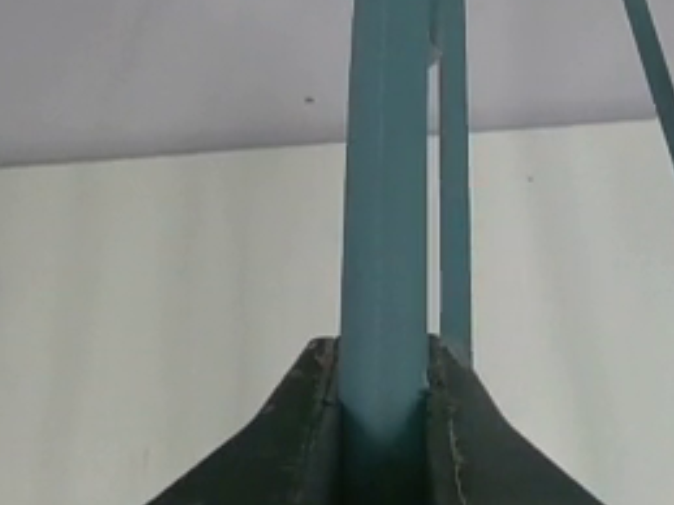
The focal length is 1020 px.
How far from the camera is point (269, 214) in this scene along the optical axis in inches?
29.27

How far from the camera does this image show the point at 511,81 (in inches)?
28.74

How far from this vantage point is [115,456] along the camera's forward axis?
0.660 metres

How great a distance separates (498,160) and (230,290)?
21.8 cm

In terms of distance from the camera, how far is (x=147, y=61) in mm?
705

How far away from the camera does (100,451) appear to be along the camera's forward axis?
663 millimetres

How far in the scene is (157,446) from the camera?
0.661m

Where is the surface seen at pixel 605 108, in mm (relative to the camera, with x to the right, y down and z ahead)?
(201, -109, 754)

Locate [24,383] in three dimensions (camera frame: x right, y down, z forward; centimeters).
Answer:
(-21.0, 8.8, 69.3)

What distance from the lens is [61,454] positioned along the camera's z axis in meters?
0.665

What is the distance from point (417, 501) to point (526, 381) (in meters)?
0.561

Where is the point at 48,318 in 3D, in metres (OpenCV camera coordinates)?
(-0.201, 0.046, 0.718)

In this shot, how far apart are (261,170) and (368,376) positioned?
65.4 centimetres

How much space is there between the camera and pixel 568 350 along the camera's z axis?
26.17 inches

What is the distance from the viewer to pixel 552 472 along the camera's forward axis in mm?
93
